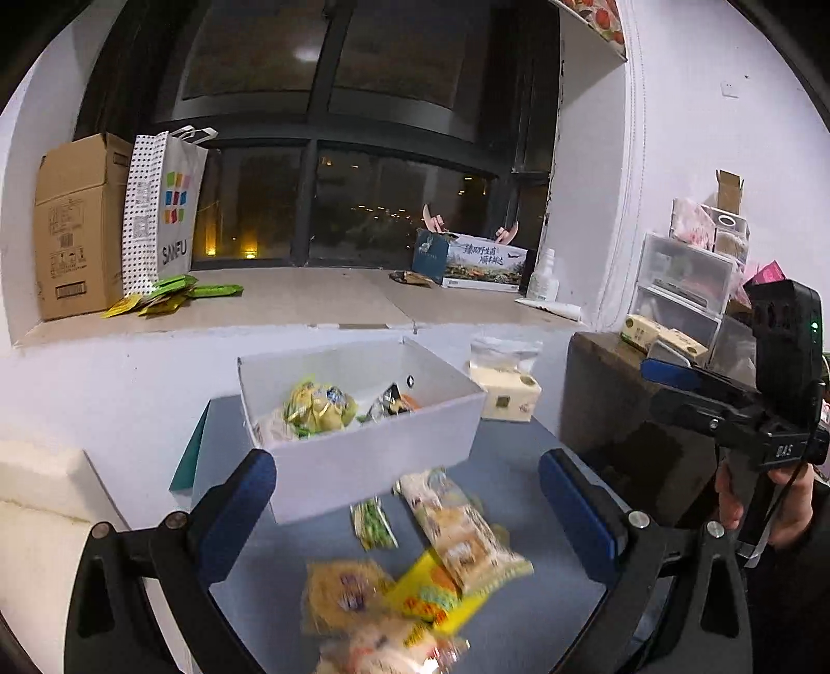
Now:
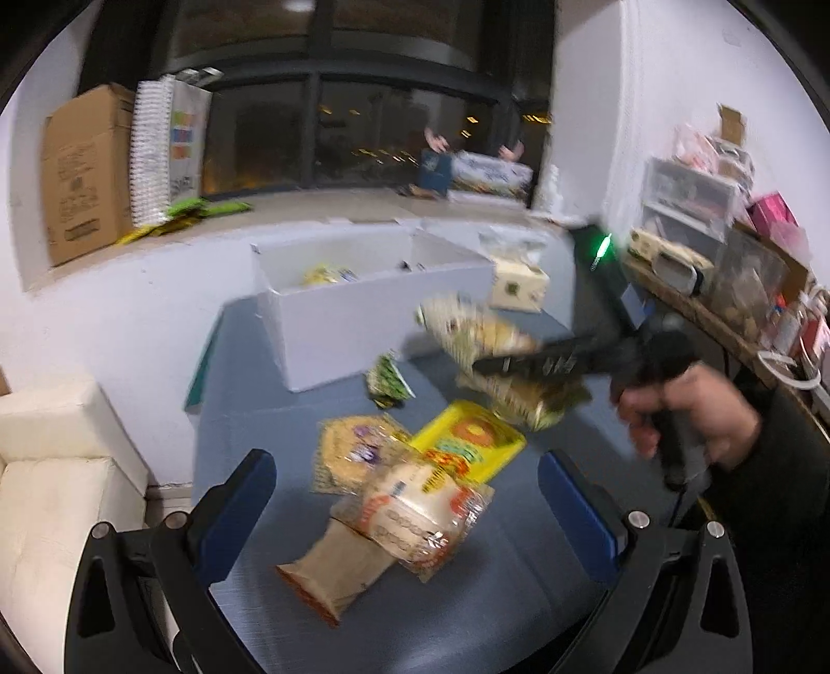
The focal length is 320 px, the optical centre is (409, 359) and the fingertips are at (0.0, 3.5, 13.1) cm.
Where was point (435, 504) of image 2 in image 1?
[415, 654]
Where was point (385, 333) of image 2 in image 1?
[370, 477]
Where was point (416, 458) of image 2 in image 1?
[397, 615]
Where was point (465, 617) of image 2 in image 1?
out of view
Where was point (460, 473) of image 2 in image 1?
[438, 623]
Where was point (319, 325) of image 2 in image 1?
[305, 475]
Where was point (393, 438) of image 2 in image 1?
[377, 591]
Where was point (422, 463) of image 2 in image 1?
[403, 620]
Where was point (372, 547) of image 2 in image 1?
out of view
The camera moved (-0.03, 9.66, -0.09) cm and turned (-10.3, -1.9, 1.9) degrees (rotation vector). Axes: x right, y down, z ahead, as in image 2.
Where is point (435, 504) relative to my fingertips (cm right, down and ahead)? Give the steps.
Same point in image 1: (415, 654)
Lens distortion: too large to triangulate
Estimated depth ≈ 20.8 cm
Right of the camera ≈ 1.8 cm
Down from the camera ≈ 10.2 cm
From the fingertips = (right, down, depth) - fingertips = (1.8, 10.2, 20.8) - (0.0, 3.5, 13.1) = (1.8, 6.7, 7.7) cm
Is that point where the fingertips would close? no
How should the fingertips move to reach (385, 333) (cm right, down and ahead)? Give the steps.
Same point in image 1: (370, 477)
Lens distortion: too large to triangulate
Estimated depth ≈ 36.0 cm
Right of the camera = (x - centre x) · depth / focal length = (385 - 409) · 36.0 / 320 = -2.7 cm
Down from the camera = (y - centre y) · depth / focal length = (333 - 359) · 36.0 / 320 = -2.9 cm
From the fingertips = (right, down, depth) - fingertips = (-2.7, -2.9, 36.0) - (0.0, 3.5, 13.1) = (-2.7, -6.4, 22.9) cm
Is that point where the fingertips would close? no
